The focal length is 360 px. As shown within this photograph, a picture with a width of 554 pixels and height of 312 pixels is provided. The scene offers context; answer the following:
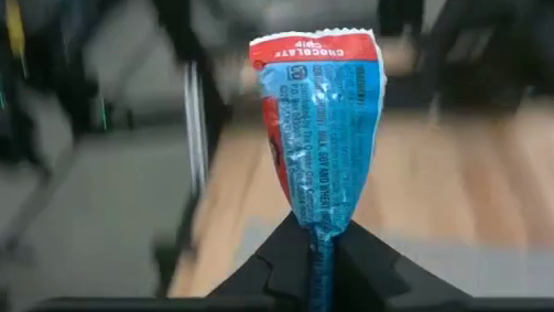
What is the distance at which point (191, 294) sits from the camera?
37.8cm

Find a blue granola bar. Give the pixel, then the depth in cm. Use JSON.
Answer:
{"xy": [319, 127], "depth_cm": 8.2}

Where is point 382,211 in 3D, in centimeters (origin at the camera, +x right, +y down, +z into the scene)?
(11.9, 6.2, 40.1)

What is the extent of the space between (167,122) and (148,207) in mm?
155

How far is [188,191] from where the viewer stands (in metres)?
0.486

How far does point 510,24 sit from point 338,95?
0.256 meters

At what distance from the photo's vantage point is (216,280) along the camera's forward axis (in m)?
0.384

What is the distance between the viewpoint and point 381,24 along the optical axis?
62.3cm

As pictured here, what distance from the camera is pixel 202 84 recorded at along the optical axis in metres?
0.499

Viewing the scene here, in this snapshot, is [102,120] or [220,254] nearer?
[220,254]

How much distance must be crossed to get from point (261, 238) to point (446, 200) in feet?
0.694

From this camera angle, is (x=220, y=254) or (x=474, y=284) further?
(x=220, y=254)

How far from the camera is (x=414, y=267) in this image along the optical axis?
6.8 centimetres

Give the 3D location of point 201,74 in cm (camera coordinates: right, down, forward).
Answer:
(-10.4, -11.1, 49.2)

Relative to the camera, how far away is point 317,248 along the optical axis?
86mm

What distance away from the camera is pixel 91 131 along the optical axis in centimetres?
61.0

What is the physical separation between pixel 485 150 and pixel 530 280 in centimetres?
16.3
